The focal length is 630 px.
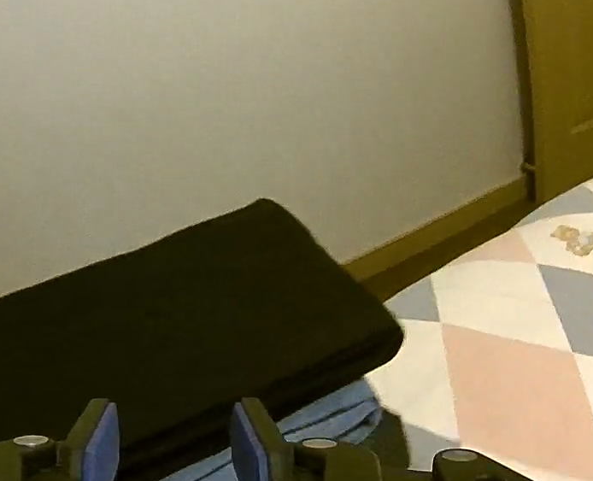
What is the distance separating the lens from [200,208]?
1478 mm

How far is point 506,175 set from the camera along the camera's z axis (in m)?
1.943

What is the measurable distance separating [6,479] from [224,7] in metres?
1.379

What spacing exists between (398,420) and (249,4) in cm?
114.5

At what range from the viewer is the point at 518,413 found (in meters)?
0.517

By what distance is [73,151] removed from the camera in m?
1.286

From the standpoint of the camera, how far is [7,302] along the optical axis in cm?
46.0

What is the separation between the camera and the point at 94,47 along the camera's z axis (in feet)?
4.038

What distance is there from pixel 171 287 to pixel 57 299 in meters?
0.089

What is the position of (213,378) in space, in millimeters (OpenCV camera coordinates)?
(-47, 79, 361)

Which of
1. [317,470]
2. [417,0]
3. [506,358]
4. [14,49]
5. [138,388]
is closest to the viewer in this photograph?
[317,470]

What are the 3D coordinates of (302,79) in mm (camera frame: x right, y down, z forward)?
(24, -381, 1492)

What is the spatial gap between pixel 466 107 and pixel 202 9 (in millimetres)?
829

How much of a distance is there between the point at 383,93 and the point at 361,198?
28.2 centimetres

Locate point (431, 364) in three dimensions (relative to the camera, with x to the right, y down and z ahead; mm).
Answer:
(129, 113, 587)

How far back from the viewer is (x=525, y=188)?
1974 mm

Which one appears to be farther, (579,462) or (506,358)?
(506,358)

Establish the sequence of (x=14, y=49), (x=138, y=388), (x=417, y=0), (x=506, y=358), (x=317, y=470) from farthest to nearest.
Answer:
1. (x=417, y=0)
2. (x=14, y=49)
3. (x=506, y=358)
4. (x=138, y=388)
5. (x=317, y=470)

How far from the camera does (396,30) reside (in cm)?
157.1

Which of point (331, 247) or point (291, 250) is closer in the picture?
point (291, 250)

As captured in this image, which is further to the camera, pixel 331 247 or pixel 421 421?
pixel 331 247

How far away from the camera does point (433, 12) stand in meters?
1.608

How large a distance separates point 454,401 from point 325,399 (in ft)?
0.709
